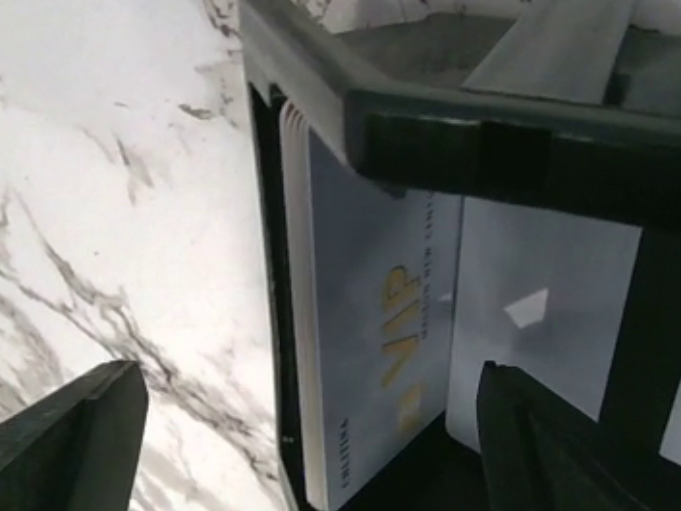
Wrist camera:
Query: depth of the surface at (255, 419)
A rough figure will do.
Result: 0.23 meters
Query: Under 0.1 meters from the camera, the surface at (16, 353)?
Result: no
